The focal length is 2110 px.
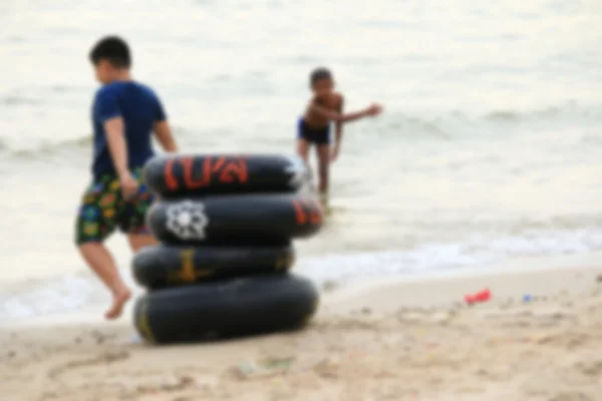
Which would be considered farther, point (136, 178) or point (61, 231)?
point (61, 231)

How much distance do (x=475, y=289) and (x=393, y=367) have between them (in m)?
6.17

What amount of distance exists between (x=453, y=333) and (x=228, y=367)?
1518mm

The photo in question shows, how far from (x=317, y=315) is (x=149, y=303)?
2443 mm

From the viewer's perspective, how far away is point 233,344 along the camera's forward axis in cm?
1055

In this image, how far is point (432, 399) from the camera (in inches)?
314

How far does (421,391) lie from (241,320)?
8.57ft

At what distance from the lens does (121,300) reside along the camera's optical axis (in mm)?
11867

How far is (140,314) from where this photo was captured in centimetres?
1088

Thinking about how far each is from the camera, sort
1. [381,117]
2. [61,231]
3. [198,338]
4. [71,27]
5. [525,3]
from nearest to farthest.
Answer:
[198,338]
[61,231]
[381,117]
[71,27]
[525,3]

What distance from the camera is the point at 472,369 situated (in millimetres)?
8734

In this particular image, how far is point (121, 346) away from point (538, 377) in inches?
136

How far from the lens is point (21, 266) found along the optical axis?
1766 cm

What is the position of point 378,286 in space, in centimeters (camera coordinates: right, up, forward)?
(57, -63, 1552)

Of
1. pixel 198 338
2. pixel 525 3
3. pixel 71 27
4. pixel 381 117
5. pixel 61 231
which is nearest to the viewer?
pixel 198 338

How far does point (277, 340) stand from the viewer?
34.8ft

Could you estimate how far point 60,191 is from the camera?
85.7ft

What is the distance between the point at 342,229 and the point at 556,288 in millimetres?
5920

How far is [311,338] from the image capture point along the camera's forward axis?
34.9ft

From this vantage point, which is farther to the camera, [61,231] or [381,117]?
[381,117]

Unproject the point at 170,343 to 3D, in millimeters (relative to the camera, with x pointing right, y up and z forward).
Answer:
(-673, -735, 10852)

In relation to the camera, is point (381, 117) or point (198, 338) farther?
point (381, 117)

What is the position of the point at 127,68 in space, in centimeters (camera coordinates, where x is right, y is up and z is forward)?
(-99, 75, 1208)
